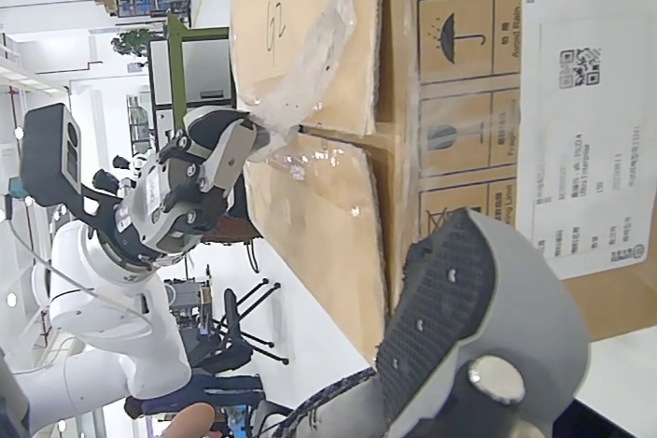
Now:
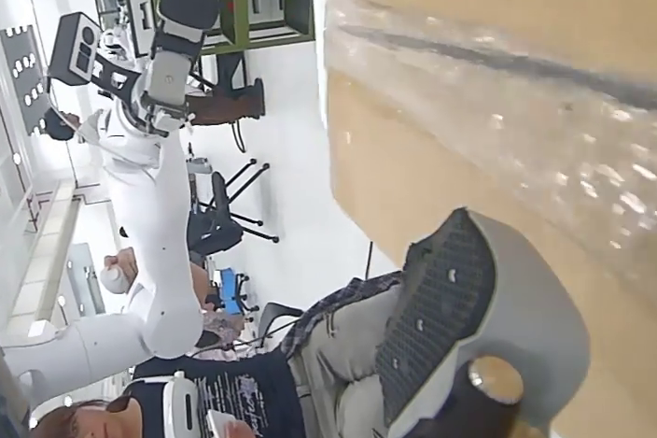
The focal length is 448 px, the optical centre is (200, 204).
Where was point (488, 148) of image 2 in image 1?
[297, 173]
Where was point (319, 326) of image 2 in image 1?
[303, 422]
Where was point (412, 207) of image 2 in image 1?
[286, 222]
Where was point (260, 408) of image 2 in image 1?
out of view
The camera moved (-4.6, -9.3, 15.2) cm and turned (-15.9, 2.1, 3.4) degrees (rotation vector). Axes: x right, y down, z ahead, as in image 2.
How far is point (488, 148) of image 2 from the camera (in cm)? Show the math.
In image 1: (297, 173)
Lens distortion: too large to triangulate
Estimated depth ≈ 15.1 cm
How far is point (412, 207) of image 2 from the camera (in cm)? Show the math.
In image 1: (286, 222)
Lens distortion: small
With the camera's turn undone = (286, 222) rotated by (15.9, -2.1, -3.4) degrees = (268, 91)
Disparity in x = 268 - 412 = -144 px
Pixels from centre = 268 - 200 = 68 px
Depth = (focal length * move right - pixels from centre * move ahead) / disparity = (448 * (-4.6) - 68 * 15.2) / (-144) = (-2060.8 - 1033.6) / (-144) = -3094.4 / (-144) = 21.5 cm
